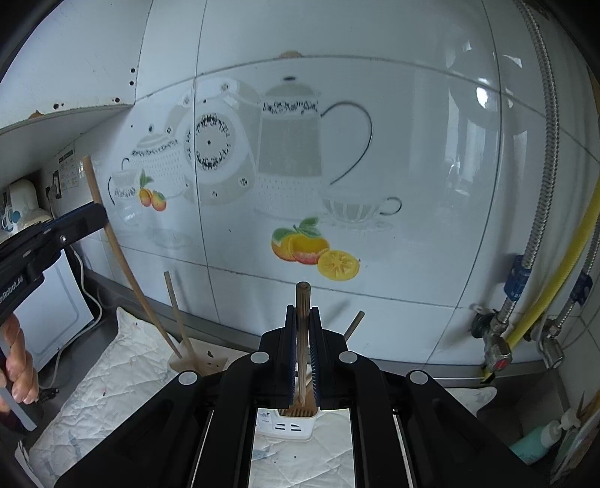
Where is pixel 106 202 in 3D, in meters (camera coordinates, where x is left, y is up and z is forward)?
(0.370, 0.101, 0.319)

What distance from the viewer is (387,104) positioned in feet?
0.54

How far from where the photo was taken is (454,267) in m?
0.21

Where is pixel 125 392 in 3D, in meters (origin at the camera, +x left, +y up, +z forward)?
(0.335, -0.264, 0.289)

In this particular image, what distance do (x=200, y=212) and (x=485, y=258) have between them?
34.3cm

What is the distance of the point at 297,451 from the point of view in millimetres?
255

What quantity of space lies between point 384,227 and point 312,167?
0.300 ft

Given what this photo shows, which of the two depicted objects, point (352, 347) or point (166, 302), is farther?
point (166, 302)

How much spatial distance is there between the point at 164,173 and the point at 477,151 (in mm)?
366

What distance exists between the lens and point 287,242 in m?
0.25

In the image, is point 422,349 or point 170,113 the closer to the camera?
point 170,113

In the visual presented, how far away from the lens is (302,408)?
228 mm

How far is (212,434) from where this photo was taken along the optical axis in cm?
3.9

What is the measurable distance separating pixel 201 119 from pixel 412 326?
356mm

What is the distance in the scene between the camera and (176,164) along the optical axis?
0.808 feet

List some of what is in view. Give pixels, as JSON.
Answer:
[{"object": "teal bottle", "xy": [532, 444]}]

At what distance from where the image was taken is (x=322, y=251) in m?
0.25

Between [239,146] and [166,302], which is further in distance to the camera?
[166,302]
